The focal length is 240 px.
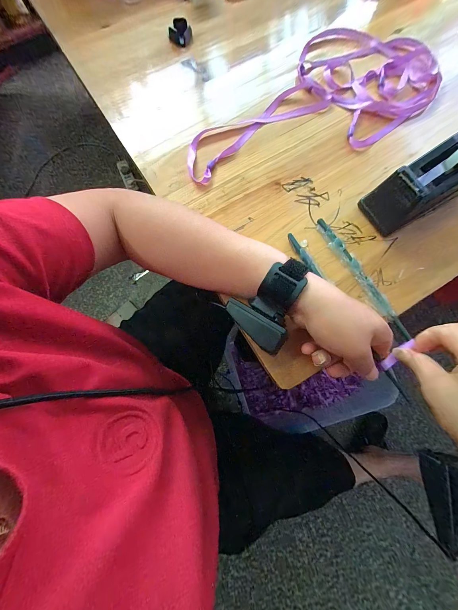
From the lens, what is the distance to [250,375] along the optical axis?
823 millimetres

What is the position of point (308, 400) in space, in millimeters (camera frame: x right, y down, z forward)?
(258, 307, 771)

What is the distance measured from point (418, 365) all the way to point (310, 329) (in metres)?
0.13

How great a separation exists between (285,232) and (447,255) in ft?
0.70

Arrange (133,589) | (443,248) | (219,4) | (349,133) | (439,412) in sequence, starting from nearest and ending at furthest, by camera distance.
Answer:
(133,589), (439,412), (443,248), (349,133), (219,4)

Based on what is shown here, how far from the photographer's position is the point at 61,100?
1379 mm

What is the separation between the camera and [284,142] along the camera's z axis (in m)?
0.35

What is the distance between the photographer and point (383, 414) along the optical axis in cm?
91.0

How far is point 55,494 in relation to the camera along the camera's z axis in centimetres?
14.7

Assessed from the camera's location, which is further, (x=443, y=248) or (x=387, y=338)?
(x=443, y=248)

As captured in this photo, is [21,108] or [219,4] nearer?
[219,4]

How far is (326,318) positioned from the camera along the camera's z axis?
0.702 ft

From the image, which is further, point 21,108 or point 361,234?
point 21,108

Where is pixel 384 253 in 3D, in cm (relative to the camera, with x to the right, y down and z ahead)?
(20.4, -6.8, 31.5)

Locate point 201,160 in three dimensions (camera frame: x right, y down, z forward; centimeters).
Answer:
(-3.9, -20.3, 33.3)

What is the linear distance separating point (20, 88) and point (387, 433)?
2510mm

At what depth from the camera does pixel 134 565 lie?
14.5cm

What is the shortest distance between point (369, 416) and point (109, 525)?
103.9cm

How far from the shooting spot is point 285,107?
0.37 metres

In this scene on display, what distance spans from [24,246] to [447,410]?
0.38 m

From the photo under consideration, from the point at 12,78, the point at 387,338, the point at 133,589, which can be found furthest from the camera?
the point at 12,78

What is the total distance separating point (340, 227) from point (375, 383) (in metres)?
0.69

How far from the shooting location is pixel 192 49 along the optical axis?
0.41 metres
